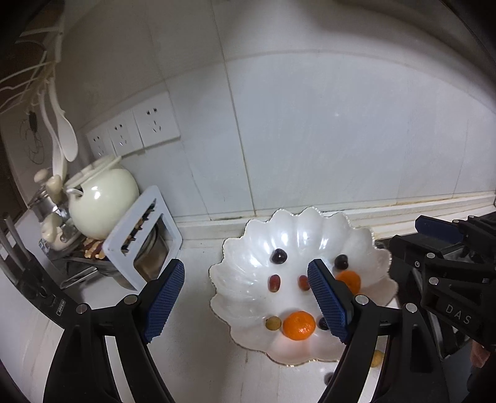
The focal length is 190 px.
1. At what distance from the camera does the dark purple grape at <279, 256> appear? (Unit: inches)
13.2 inches
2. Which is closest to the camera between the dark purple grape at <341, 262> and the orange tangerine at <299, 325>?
The orange tangerine
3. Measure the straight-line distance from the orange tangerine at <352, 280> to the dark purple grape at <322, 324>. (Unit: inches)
3.1 inches
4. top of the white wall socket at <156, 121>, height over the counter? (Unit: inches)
12.8 inches
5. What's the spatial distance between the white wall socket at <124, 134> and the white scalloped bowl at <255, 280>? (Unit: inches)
15.4 inches
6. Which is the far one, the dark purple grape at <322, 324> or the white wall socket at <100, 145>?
The white wall socket
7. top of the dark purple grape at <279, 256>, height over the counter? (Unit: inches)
1.3 inches
